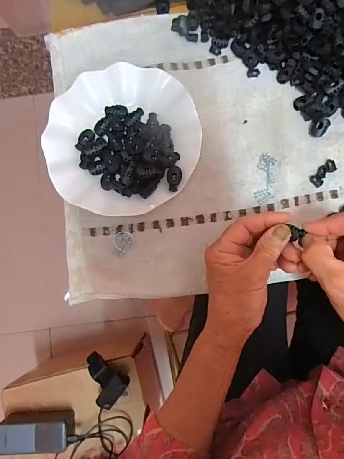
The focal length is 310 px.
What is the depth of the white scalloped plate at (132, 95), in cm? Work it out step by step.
Opposite edges: (40, 139), (202, 139)
Actual size: about 19.6 cm
Size in pixels = 202 - 40 = 162 px
Depth = focal length * actual size / size in pixels = 310 * 19.6 / 162 = 37.5 cm
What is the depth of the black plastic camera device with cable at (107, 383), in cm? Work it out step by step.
Opposite edges: (86, 359), (127, 388)
Actual size: about 9.4 cm
Size in pixels = sqrt((127 - 86)^2 + (388 - 359)^2) = 50 px
Depth = focal length * actual size / size in pixels = 310 * 9.4 / 50 = 58.3 cm
